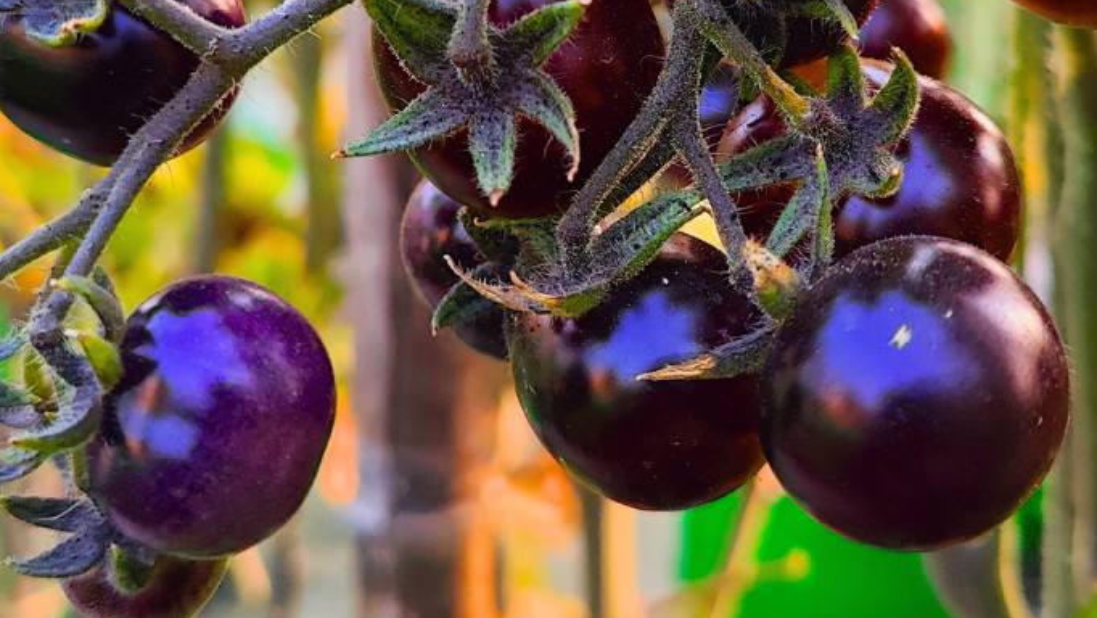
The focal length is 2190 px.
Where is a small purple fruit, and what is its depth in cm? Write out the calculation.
Location: (213, 417)
Opposite edges: (168, 552), (254, 282)
Size in the image = sqrt((254 - 168)^2 + (552 - 282)^2) = 283 px
Physical size ≈ 2.7 cm
Depth = focal length * physical size / size in the image = 2190 * 2.7 / 283 = 20.9 cm
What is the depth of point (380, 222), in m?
0.385
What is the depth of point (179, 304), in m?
0.213
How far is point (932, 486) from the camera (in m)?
0.193
